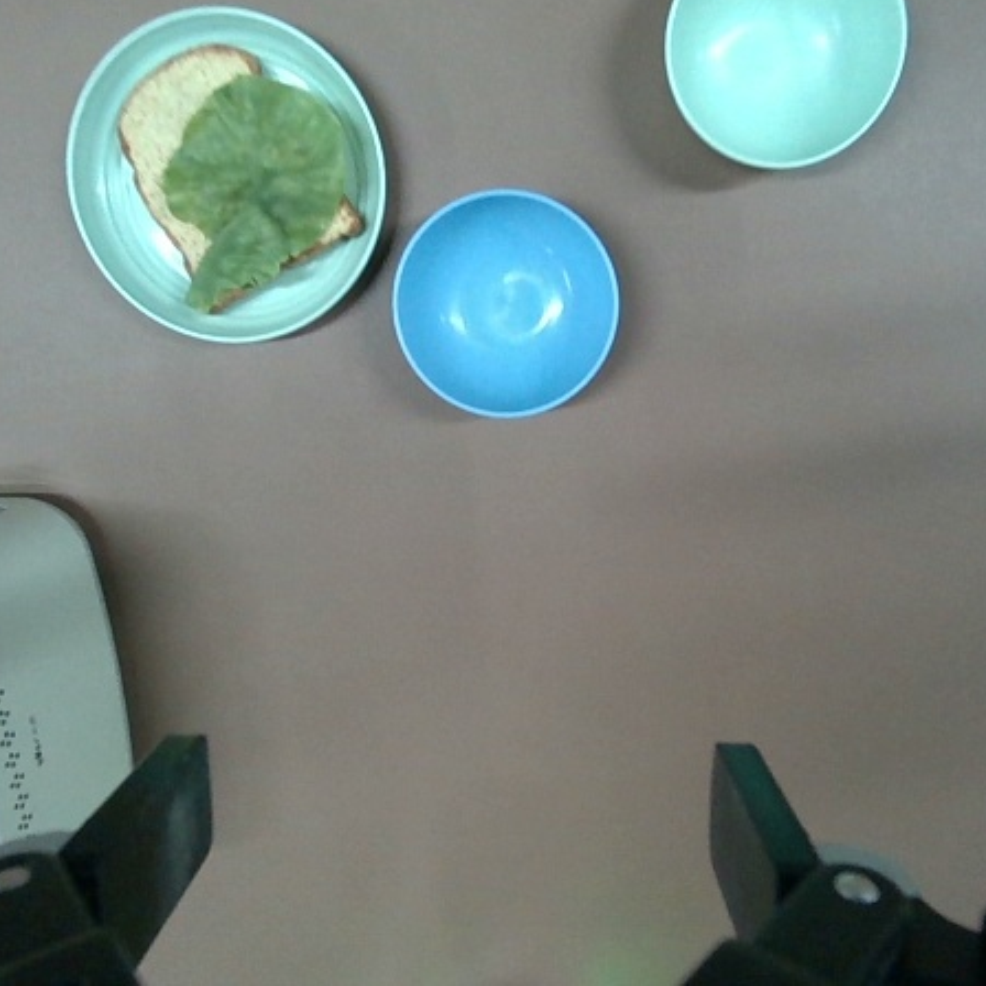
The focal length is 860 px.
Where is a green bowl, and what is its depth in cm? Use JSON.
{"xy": [789, 27], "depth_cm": 51.3}
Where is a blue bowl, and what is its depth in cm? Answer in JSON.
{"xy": [505, 302], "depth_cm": 55.1}
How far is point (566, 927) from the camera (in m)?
0.665
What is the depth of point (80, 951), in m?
0.085
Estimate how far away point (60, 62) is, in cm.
53.4
